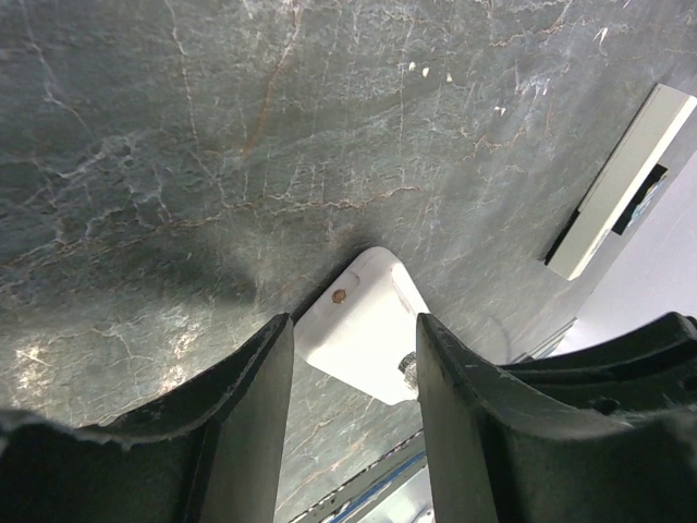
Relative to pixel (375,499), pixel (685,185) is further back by 23.0 centimetres.
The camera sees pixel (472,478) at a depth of 7.5 centimetres.
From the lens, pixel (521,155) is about 22.4 centimetres away.
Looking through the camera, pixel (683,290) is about 70.3 centimetres away.
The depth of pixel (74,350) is 11.0 centimetres.
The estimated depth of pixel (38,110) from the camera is 7.7 centimetres.
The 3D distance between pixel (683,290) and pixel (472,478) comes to 80.0 centimetres.
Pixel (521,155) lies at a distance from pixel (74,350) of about 19.9 centimetres.
